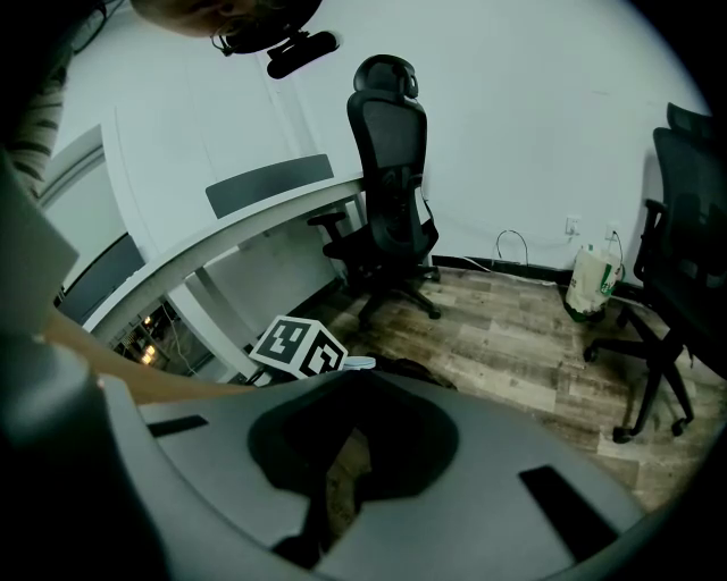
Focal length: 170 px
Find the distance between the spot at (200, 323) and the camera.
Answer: Around 33.5cm.
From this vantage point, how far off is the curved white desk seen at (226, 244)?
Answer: Around 35.9cm.
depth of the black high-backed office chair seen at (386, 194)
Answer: Around 64.0cm.
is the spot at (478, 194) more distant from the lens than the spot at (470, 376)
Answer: Yes.
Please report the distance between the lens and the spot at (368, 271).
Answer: Around 153.9cm.
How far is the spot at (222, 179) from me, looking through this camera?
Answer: Around 73.4cm.
